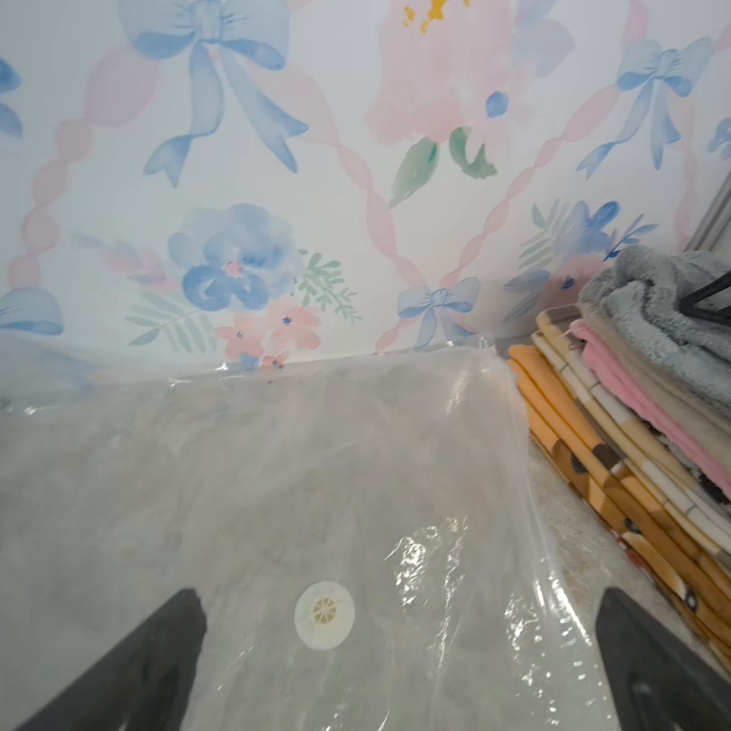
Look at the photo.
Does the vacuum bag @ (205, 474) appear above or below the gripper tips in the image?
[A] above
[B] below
[A] above
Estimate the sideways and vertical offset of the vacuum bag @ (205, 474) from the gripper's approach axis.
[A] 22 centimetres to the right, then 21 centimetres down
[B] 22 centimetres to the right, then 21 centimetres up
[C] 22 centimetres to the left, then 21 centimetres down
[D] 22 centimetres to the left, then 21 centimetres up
[C] 22 centimetres to the left, then 21 centimetres down
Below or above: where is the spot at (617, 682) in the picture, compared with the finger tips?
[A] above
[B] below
[B] below
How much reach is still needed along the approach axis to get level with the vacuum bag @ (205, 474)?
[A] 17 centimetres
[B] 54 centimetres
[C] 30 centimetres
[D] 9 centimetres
[C] 30 centimetres
